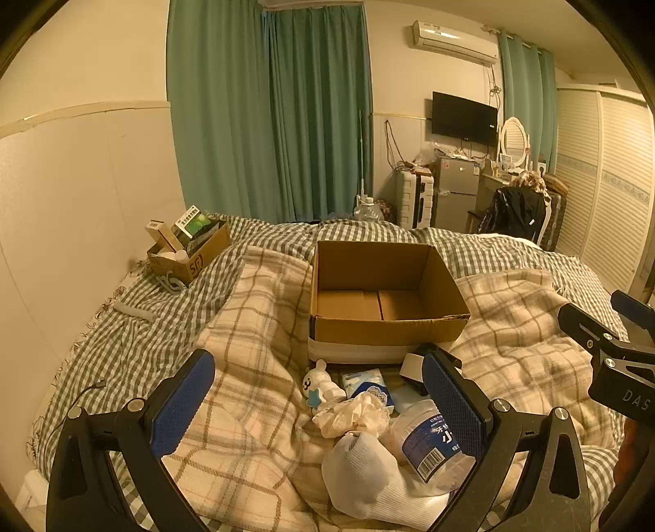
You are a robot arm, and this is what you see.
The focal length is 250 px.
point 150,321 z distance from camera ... 17.9in.
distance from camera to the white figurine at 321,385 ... 11.5in.
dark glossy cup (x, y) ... Dark glossy cup not found.
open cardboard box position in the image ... 385,295
